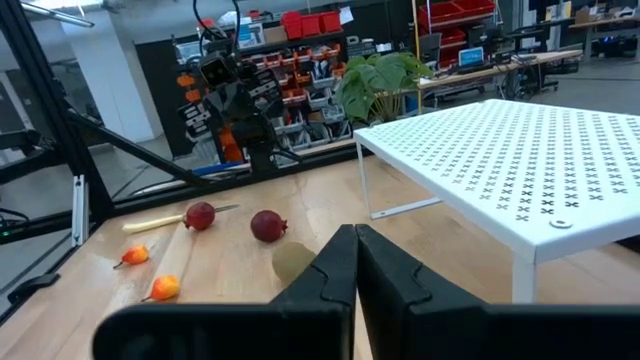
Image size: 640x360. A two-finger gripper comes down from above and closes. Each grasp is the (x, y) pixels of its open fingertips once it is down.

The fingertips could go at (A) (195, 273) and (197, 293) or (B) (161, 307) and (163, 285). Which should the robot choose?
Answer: B

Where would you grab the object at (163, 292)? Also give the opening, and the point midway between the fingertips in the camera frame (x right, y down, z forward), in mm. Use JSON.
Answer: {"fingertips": [[138, 303], [193, 282]], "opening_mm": 66, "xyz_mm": [-192, 139, 398]}

